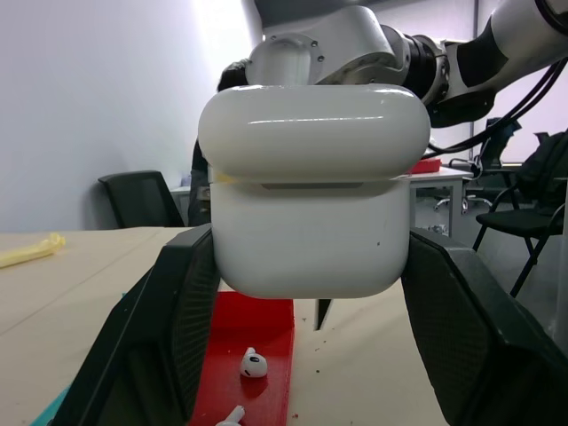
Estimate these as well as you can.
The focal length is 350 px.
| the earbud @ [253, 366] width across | 1.7cm |
